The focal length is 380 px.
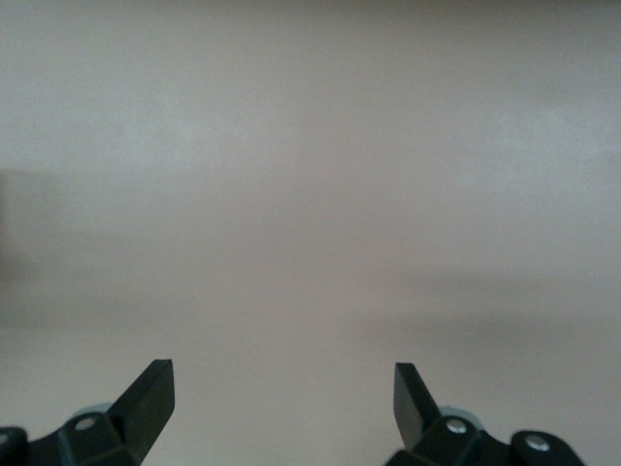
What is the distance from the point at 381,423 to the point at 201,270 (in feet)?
1.237

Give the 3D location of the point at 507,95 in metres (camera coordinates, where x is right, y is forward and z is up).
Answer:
(0.279, 0.533, 0.199)

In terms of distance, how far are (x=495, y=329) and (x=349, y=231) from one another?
0.272 metres

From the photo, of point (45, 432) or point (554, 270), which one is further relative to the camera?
point (45, 432)

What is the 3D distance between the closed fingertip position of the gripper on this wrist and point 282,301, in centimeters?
42.1

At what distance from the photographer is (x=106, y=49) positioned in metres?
0.544

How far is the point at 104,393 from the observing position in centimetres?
60.8

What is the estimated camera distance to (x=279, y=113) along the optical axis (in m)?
0.547

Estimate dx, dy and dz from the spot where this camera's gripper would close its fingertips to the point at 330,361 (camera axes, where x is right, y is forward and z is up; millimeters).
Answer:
(38, 426, -140)

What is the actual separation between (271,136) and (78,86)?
0.974 ft

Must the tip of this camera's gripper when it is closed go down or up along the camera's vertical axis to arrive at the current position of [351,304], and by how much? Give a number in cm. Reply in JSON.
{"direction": "down", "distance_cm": 4.7}

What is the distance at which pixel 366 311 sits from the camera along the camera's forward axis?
57.8 cm

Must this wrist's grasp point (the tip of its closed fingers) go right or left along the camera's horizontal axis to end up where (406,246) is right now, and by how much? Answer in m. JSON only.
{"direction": "right", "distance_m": 0.150}

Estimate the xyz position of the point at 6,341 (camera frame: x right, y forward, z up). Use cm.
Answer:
(-49.7, 60.3, -17.3)

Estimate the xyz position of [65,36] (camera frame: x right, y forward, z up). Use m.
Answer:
(-0.362, 0.544, 0.290)

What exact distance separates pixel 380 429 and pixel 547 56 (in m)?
0.612

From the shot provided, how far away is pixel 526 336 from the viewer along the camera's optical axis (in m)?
0.574

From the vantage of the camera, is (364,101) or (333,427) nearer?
(364,101)

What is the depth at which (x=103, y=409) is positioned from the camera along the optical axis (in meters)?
0.611

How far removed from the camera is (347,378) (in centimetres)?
59.2

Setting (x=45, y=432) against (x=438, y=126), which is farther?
(x=45, y=432)

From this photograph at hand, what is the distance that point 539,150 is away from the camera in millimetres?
541

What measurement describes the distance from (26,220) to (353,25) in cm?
57.6

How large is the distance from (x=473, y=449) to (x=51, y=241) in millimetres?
663

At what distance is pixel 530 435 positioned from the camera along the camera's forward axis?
0.099 metres
